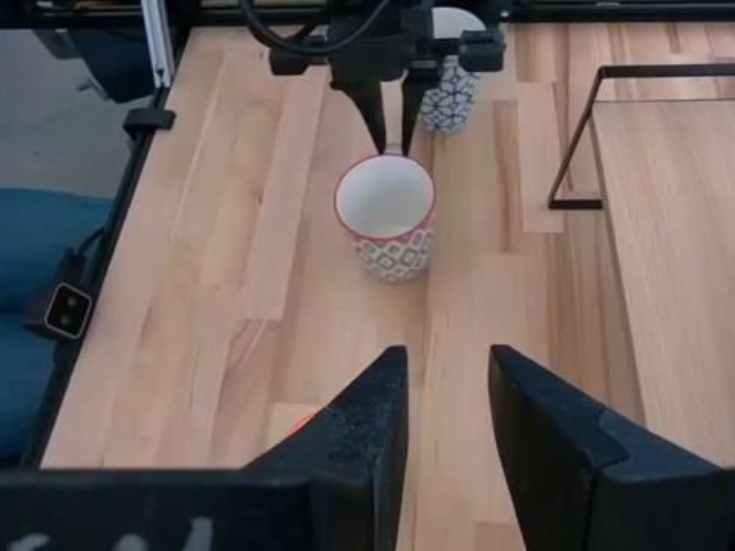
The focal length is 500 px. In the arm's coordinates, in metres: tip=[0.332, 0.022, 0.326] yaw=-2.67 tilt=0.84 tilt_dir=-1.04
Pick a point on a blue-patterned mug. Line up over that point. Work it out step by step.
Blue-patterned mug: at (452, 95)
Where the gripper would land: (444, 489)
Error right in the picture ≈ 0.021 m
Error up in the picture ≈ 0.362 m
Picture right, in the arm's axes = (cos(yaw), sin(yaw)) = (cos(-2.67), sin(-2.67)) = (-0.891, -0.454)
Picture up, in the arm's axes = (-sin(yaw), cos(yaw)) = (0.454, -0.891)
Move = error right × picture right + error up × picture up = 0.021 × (-0.891, -0.454) + 0.362 × (0.454, -0.891) = (0.146, -0.332) m
Goal = tip + move = (0.332, 0.022) + (0.146, -0.332) = (0.478, -0.310) m
Length of the move = √(0.146² + (-0.332)²) = 0.363 m
Already lined up (within 0.02 m)? 0.363 ≥ 0.02, so no
